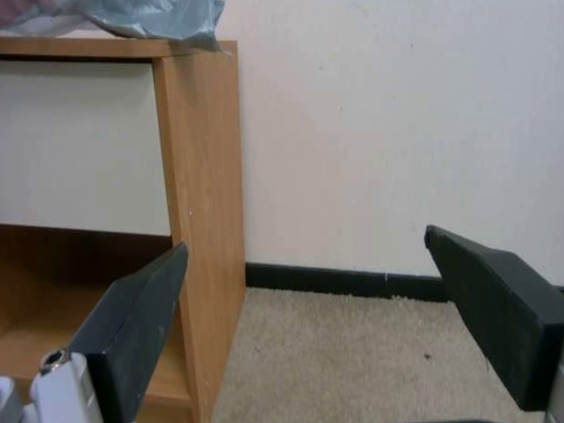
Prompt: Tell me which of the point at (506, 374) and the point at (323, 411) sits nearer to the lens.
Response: point at (506, 374)

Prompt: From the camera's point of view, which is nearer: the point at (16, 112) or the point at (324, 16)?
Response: point at (16, 112)

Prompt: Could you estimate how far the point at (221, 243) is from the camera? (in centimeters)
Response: 55.9

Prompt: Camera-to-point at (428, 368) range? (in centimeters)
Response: 59.7

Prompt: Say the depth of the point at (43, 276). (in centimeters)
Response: 62.3

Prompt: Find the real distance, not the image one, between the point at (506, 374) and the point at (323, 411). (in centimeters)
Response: 49.7

